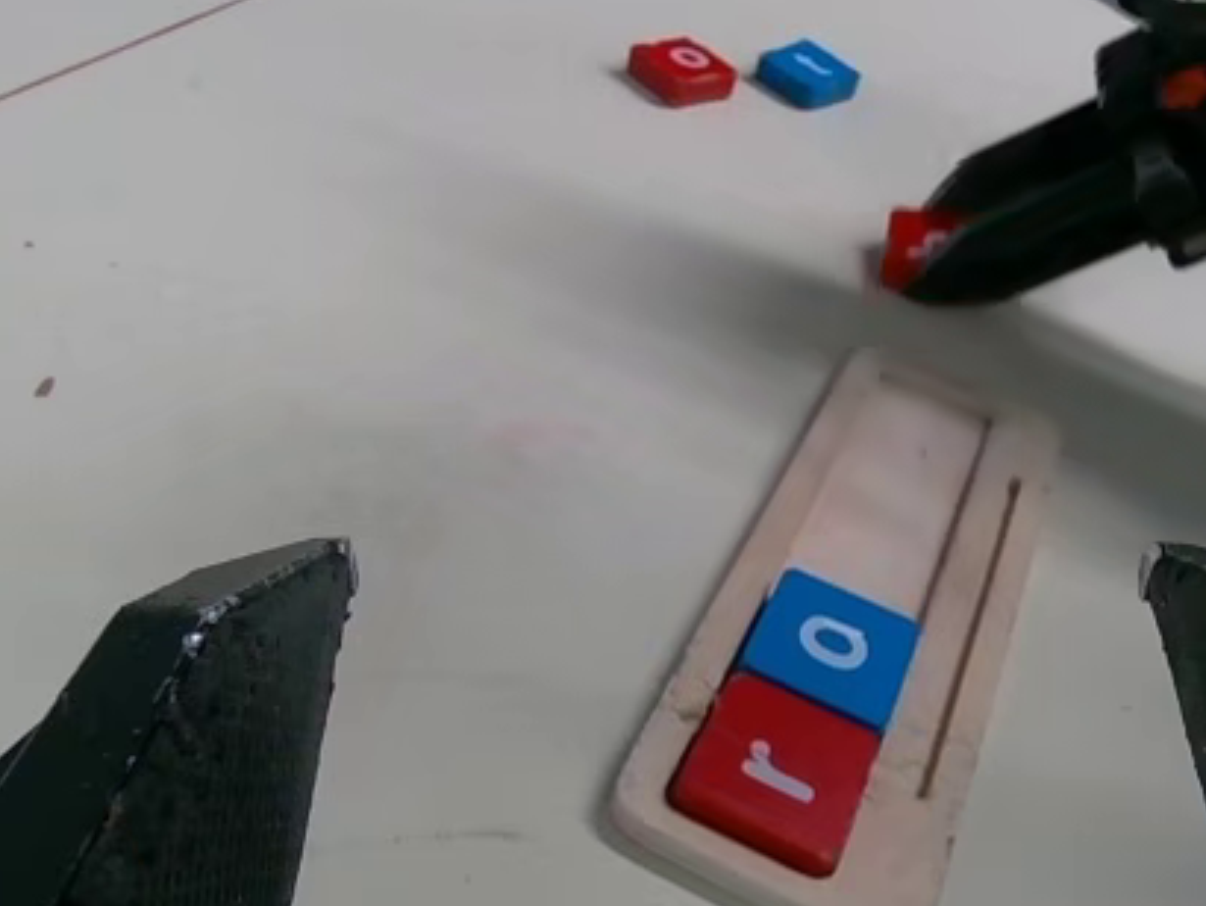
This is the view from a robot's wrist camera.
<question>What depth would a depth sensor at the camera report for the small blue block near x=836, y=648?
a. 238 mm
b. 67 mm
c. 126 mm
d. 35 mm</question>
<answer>a</answer>
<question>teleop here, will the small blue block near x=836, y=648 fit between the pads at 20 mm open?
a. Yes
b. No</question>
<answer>b</answer>
